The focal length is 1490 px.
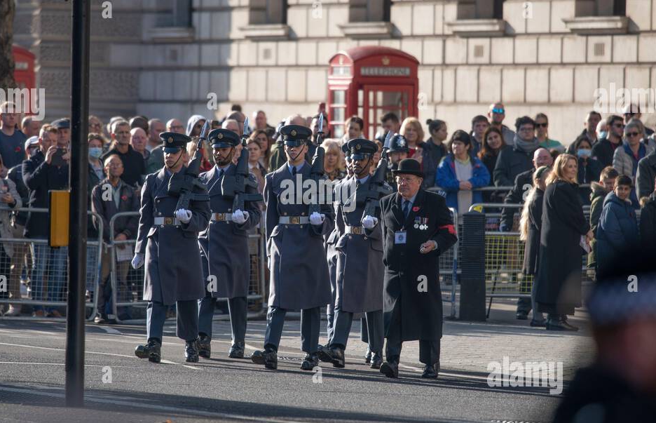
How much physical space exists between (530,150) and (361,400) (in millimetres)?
8310

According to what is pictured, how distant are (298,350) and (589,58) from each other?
1196 centimetres

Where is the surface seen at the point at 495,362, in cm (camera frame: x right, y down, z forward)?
(145, 130, 1287)

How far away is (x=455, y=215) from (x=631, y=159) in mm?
2809

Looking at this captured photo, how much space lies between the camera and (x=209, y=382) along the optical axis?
1131cm

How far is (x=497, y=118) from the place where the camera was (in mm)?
20106

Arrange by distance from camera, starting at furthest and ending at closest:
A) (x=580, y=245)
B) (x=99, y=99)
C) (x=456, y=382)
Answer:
1. (x=99, y=99)
2. (x=580, y=245)
3. (x=456, y=382)

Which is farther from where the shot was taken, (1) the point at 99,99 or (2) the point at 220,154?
(1) the point at 99,99

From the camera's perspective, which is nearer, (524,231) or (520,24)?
(524,231)

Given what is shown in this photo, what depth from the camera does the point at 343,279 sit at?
12.4 metres

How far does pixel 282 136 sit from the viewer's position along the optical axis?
42.0ft

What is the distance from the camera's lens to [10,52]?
74.7 feet

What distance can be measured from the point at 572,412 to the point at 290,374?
348 inches

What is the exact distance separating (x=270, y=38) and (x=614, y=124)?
40.6 feet

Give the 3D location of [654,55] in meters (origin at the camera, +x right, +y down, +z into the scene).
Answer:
(5.10, -2.44, 23.25)

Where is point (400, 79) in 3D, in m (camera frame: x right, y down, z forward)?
(1.19, -2.16, 24.42)

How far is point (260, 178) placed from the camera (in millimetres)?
16125

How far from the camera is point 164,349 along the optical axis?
13737mm

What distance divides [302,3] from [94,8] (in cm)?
507

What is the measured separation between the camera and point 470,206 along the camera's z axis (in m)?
17.2

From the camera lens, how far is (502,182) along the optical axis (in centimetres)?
1794

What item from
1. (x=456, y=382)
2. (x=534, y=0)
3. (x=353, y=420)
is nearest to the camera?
(x=353, y=420)

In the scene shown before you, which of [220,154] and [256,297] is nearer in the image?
[220,154]
